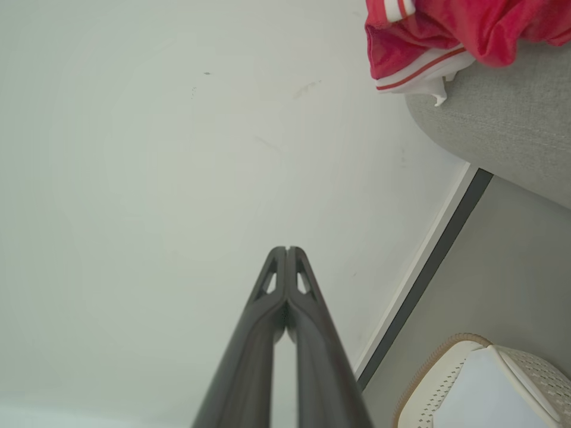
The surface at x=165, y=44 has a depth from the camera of 0.466 meters.
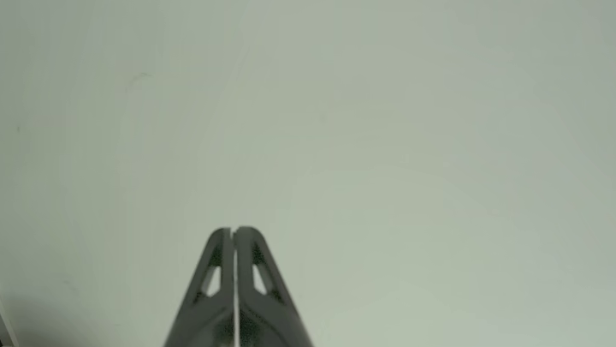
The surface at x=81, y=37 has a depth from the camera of 0.468 meters.
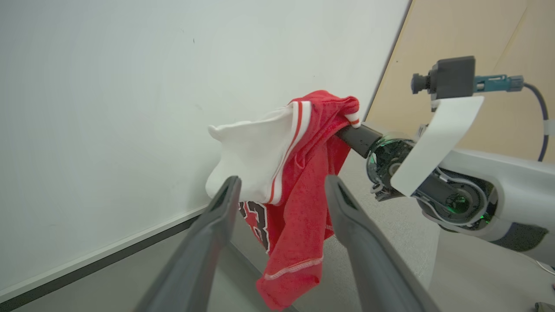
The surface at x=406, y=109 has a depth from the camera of 1.360 meters.
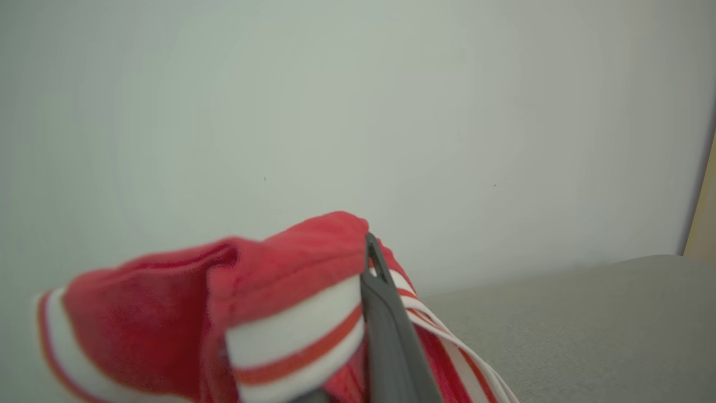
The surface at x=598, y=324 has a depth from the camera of 0.419 meters.
